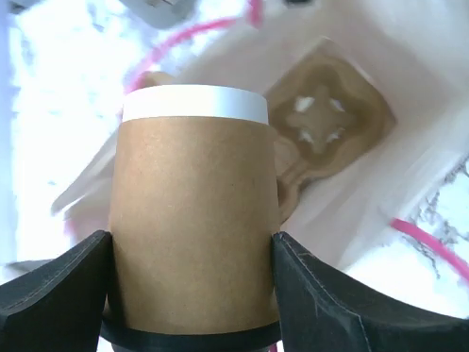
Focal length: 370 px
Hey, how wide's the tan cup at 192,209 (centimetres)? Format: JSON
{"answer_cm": 6.3}
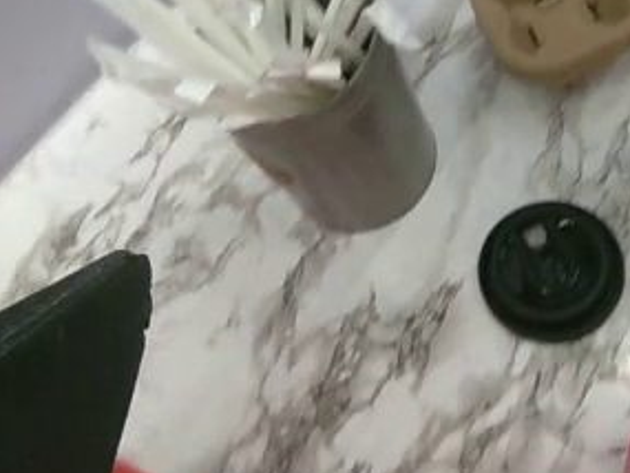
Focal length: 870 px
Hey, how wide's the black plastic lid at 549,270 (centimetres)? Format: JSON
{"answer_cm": 8.8}
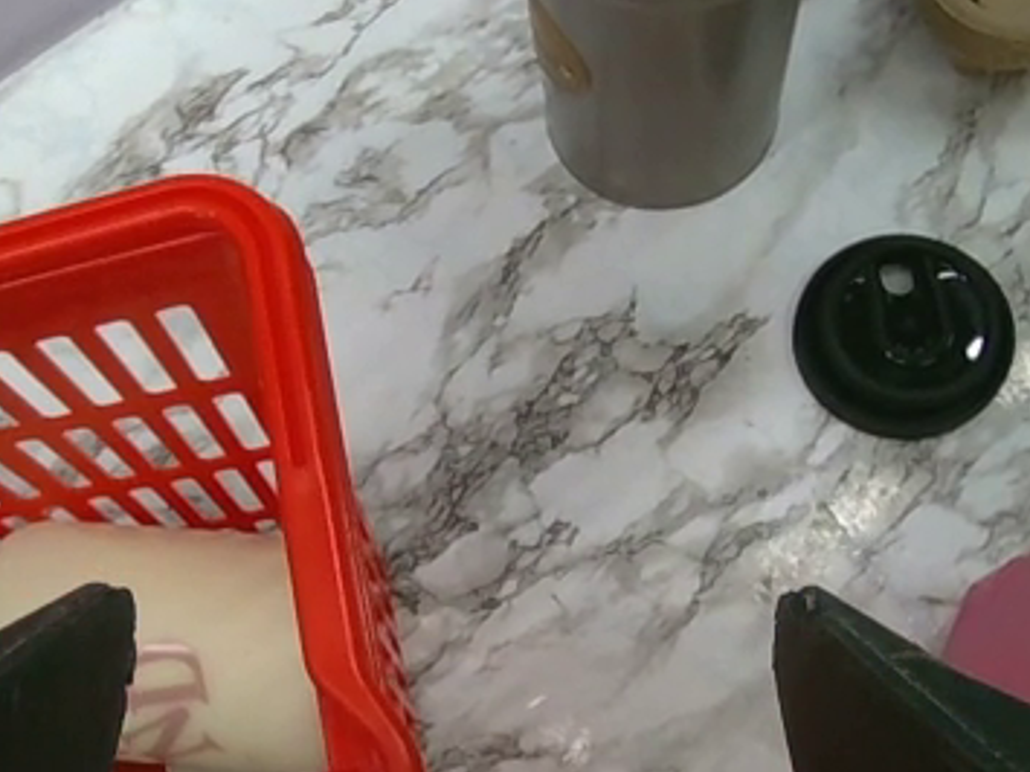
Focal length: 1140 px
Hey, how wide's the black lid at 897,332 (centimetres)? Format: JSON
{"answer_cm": 8.8}
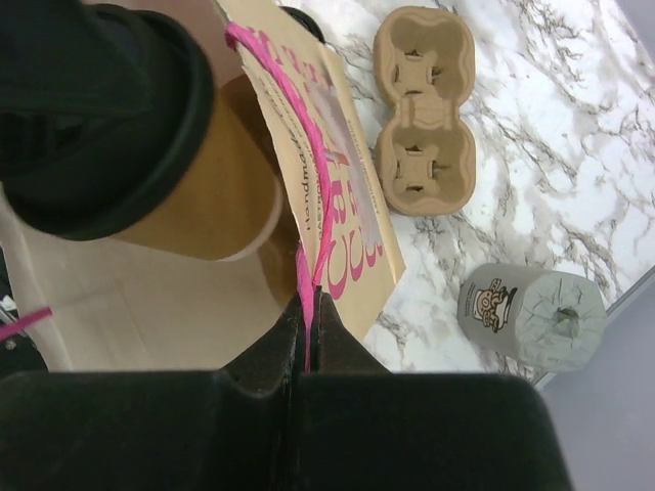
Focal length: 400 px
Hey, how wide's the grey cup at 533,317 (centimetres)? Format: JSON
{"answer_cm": 9.5}
